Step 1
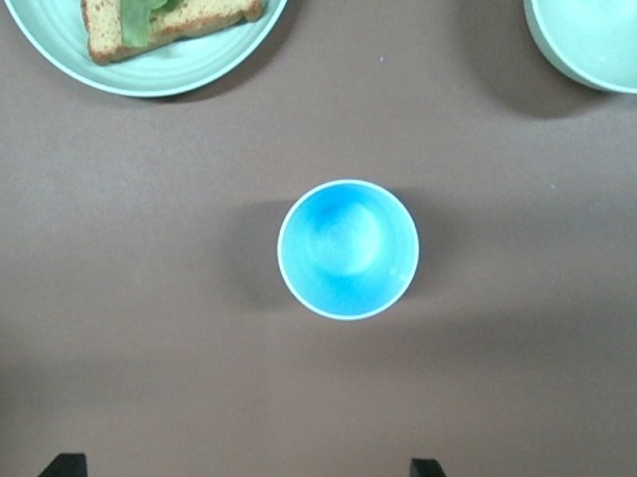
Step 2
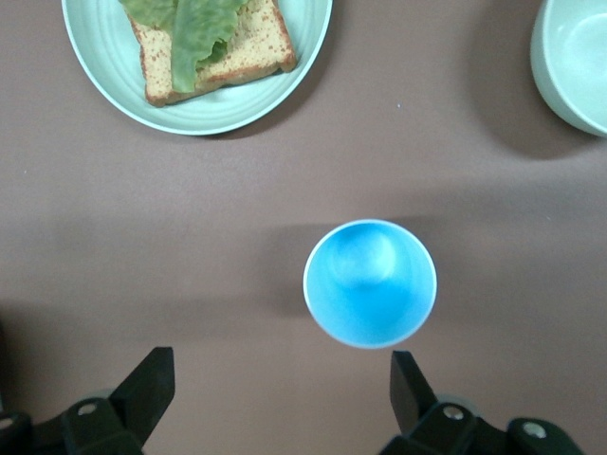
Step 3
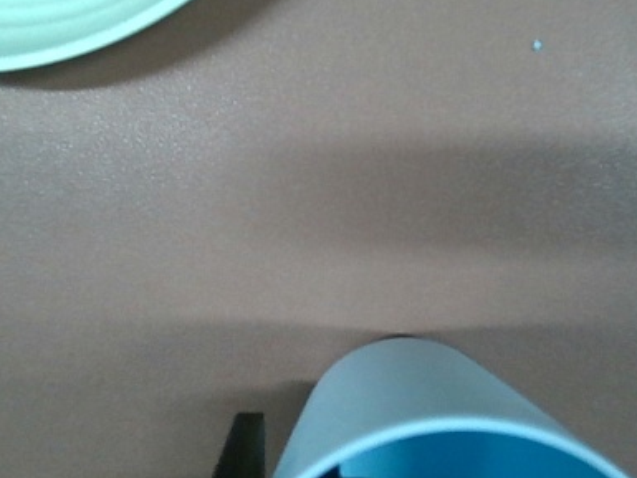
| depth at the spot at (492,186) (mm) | 176 |
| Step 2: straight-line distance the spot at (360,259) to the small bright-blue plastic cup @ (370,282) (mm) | 21 |
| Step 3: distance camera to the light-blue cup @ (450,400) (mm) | 123 |
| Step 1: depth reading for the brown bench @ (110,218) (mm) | 384 |
